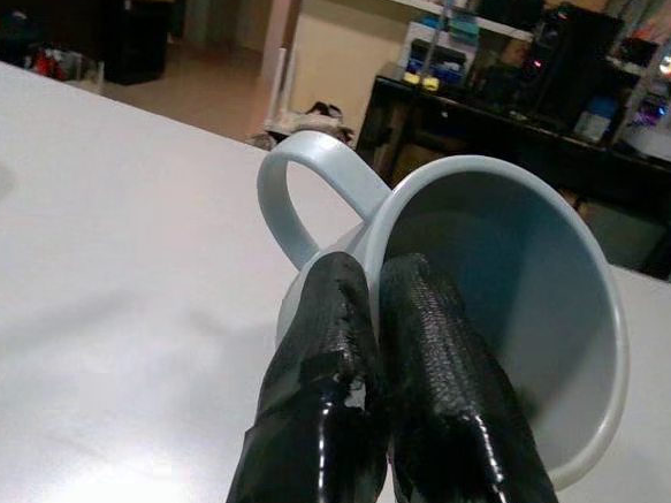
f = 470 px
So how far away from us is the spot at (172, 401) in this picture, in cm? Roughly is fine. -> 23 cm.
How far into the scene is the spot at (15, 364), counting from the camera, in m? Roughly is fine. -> Around 0.23 m.
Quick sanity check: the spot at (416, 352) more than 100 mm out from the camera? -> No
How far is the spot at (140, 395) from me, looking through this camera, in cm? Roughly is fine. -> Its depth is about 23 cm.
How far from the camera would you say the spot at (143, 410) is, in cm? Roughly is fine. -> Depth: 22 cm.
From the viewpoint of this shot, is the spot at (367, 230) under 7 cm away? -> No
